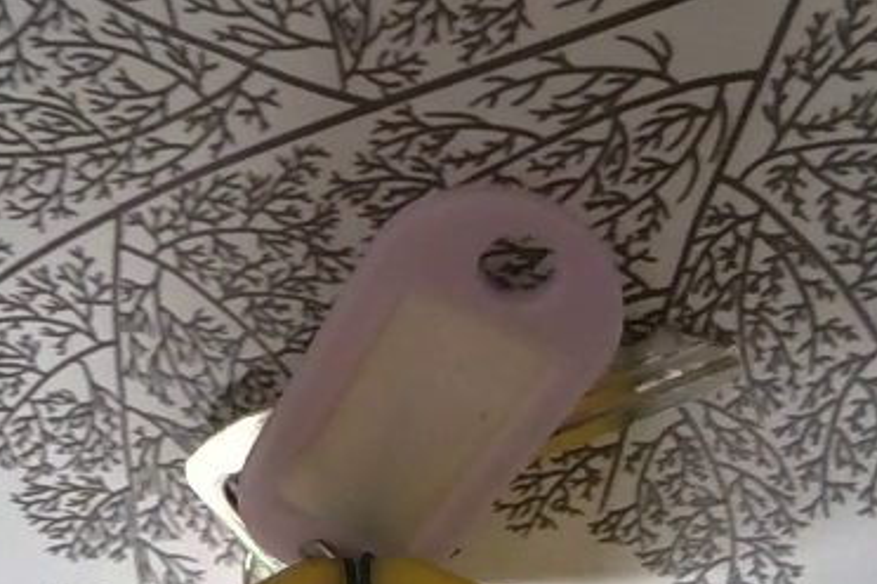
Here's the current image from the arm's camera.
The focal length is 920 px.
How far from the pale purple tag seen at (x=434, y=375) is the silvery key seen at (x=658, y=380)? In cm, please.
About 2.0 cm

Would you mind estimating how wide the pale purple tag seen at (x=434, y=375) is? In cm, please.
About 2.3 cm

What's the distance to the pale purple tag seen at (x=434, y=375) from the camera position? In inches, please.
About 3.3 in

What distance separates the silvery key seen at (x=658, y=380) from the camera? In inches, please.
About 3.2 in

